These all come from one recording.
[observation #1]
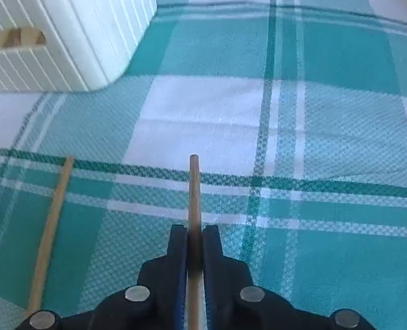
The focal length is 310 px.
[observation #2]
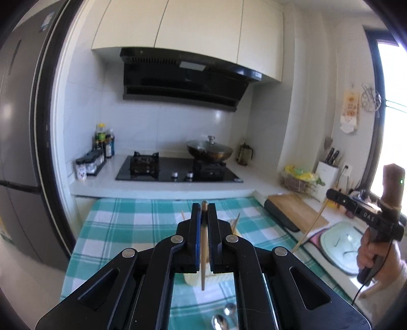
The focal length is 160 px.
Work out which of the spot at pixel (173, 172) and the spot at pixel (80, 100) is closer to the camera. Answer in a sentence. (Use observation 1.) Measured from the camera, the closer of the spot at pixel (173, 172) and the spot at pixel (80, 100) is the spot at pixel (173, 172).
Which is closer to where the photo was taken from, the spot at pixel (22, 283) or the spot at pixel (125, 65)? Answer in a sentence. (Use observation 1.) Depth-wise, of the spot at pixel (22, 283) and the spot at pixel (125, 65), the nearer is the spot at pixel (22, 283).
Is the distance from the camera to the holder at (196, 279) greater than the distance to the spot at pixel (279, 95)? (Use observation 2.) no
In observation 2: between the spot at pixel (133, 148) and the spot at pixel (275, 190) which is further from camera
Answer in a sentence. Between the spot at pixel (133, 148) and the spot at pixel (275, 190), the more distant from the lens is the spot at pixel (133, 148).
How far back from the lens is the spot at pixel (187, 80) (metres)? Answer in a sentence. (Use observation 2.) As far as I can tell, the spot at pixel (187, 80) is 0.946 m from the camera.
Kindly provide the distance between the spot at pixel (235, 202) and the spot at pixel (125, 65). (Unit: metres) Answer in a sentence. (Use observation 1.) The distance of the spot at pixel (235, 202) from the spot at pixel (125, 65) is about 0.134 m.
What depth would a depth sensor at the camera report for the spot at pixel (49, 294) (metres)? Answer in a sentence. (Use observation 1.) The range from the camera to the spot at pixel (49, 294) is 0.143 m.
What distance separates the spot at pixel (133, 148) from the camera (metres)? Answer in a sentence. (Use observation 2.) The distance between the lens and the spot at pixel (133, 148) is 1.172 m.
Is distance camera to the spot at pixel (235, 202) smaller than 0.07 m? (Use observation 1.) no
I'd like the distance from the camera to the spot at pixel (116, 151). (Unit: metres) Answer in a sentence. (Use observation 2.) The spot at pixel (116, 151) appears at a camera distance of 1.132 m.
